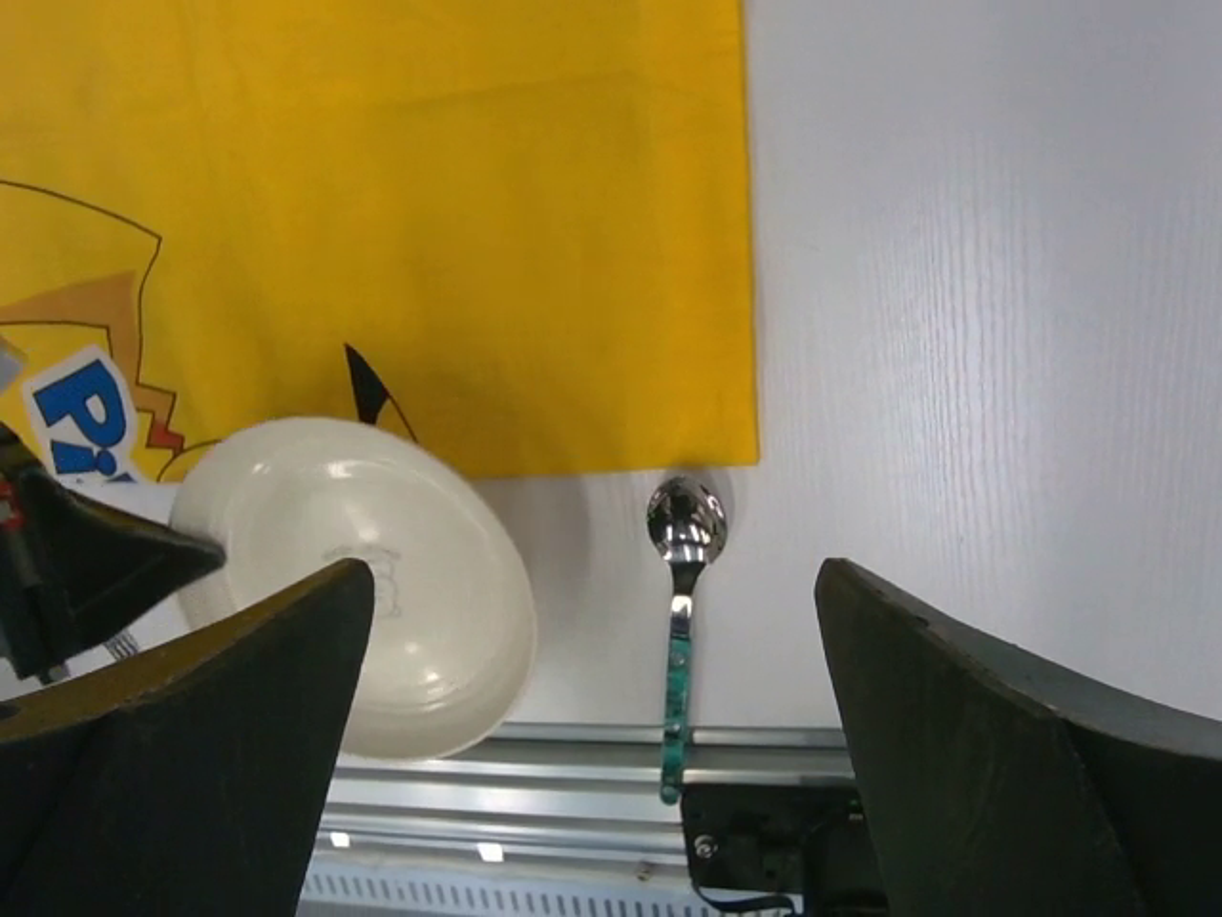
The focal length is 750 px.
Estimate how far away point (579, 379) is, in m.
0.384
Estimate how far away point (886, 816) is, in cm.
11.3
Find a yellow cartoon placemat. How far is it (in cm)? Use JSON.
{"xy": [440, 220], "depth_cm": 37.4}
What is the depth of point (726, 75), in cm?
32.6
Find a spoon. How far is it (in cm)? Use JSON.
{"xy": [684, 516], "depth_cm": 36.5}
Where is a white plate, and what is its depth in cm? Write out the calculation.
Pixel: (302, 491)
Opposite edges: (206, 454), (512, 702)
Apparent size = √((512 − 206)² + (702 − 454)²) = 394 px
True size ≈ 20.3 cm
Depth = focal length × true size / apparent size = 750 × 20.3 / 394 = 38.6 cm
